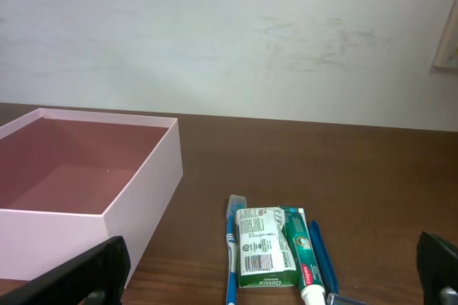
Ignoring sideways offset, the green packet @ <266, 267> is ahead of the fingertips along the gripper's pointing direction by 11.4 centimeters.
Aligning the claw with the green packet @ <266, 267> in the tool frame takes 0.3 centimeters right and 13.2 centimeters down.
